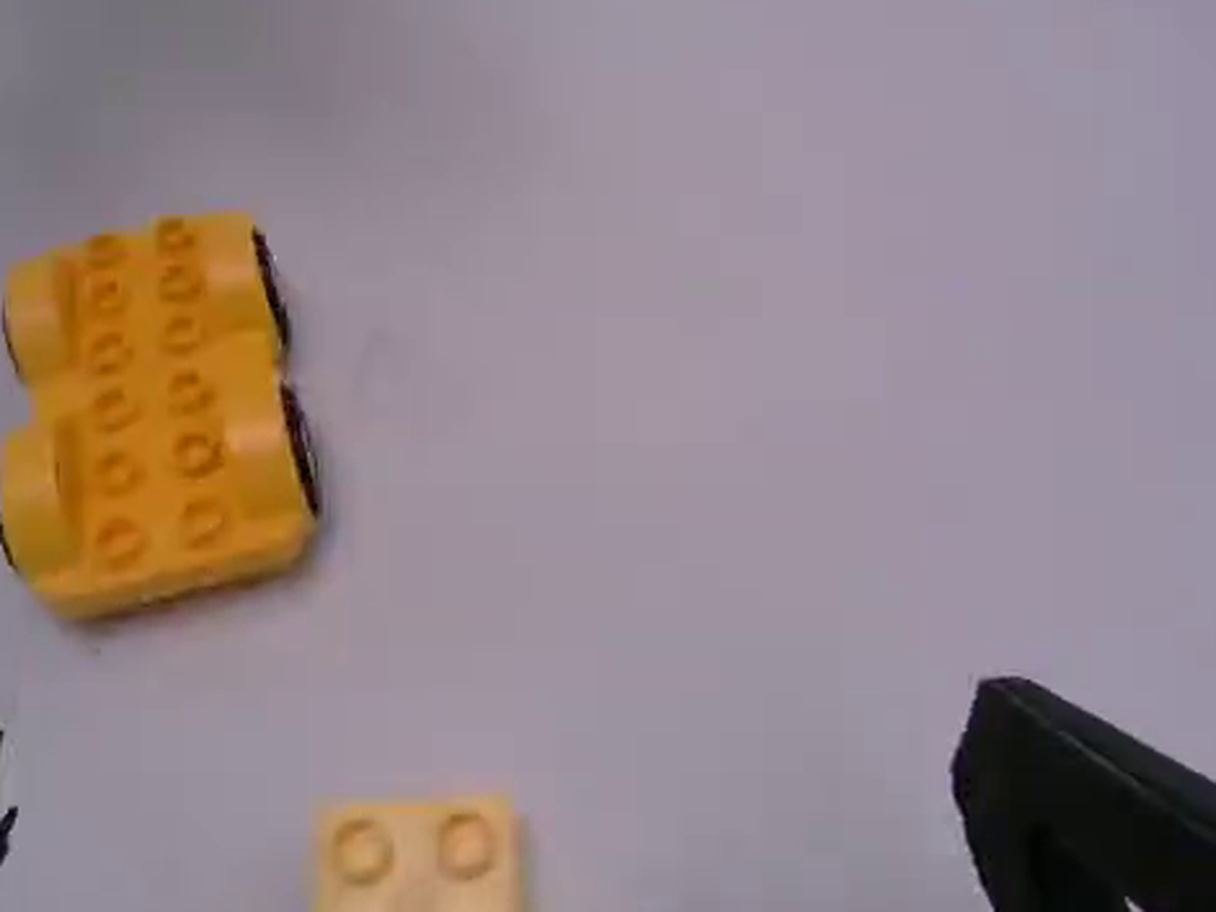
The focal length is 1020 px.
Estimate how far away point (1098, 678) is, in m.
0.184
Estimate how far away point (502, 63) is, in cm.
30.7
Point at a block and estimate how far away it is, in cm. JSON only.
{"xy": [416, 892], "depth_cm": 15.2}
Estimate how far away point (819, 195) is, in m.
0.264
